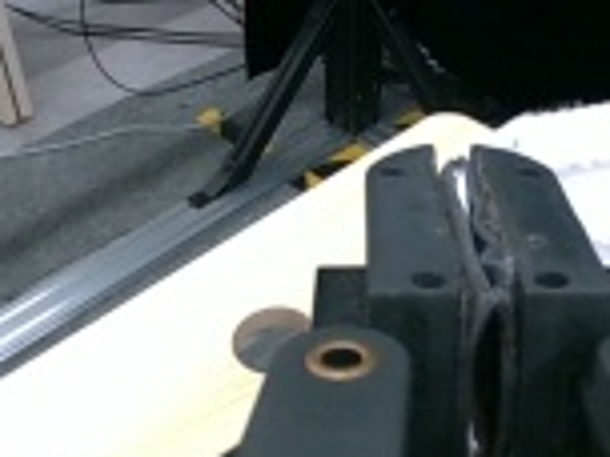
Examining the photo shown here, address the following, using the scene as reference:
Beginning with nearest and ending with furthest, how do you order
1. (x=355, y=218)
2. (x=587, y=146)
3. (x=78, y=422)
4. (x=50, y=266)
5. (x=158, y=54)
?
(x=587, y=146)
(x=78, y=422)
(x=355, y=218)
(x=50, y=266)
(x=158, y=54)

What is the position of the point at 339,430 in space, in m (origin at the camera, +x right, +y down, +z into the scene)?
(0.003, 0.014, 0.064)

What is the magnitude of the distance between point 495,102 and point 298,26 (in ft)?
1.240

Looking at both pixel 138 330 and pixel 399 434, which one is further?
pixel 138 330

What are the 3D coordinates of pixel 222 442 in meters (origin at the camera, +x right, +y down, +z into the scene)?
(-0.041, 0.109, 0.461)

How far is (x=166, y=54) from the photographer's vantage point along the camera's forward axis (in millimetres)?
1930

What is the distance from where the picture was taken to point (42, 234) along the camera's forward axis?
5.006 feet

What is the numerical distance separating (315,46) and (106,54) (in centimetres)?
62.0

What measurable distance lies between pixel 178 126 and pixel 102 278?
466 mm

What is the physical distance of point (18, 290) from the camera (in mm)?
1441

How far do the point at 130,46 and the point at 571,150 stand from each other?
75.30 inches

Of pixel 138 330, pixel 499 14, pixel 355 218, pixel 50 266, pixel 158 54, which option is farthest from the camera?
pixel 158 54

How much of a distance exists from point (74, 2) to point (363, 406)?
215.8cm

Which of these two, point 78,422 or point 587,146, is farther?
point 78,422

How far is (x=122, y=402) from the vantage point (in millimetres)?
482

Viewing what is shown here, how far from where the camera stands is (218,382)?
1.600 feet

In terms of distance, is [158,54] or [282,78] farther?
[158,54]

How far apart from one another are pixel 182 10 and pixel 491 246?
208.4 cm

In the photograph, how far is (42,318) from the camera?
1.294 m

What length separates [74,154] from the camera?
1.675 meters

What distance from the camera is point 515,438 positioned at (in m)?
0.080

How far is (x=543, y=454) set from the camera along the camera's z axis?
0.080 m

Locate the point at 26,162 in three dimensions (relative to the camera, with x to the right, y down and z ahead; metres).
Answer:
(-0.514, -0.126, 1.666)
